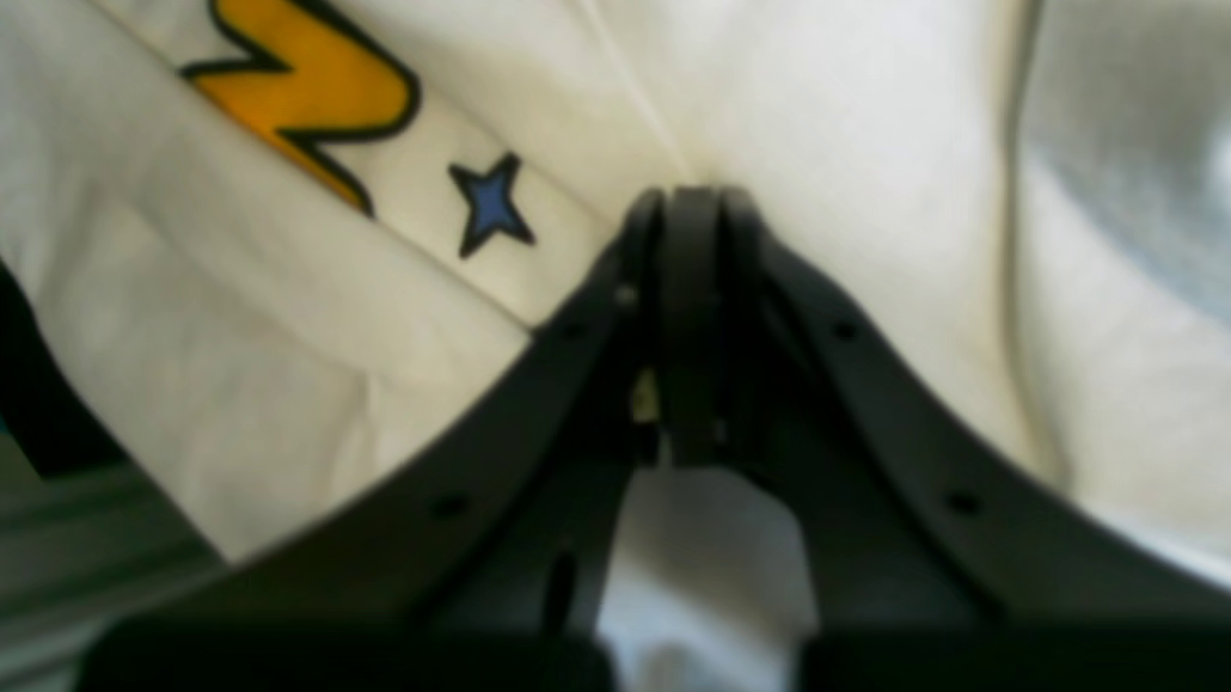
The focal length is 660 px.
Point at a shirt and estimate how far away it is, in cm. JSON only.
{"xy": [841, 80], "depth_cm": 12.7}
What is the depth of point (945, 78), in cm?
12.3
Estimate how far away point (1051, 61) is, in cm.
11.8
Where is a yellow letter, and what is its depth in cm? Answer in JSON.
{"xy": [306, 96], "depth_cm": 15.6}
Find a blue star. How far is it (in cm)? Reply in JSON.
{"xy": [488, 200], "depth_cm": 14.5}
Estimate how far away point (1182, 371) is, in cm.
11.3
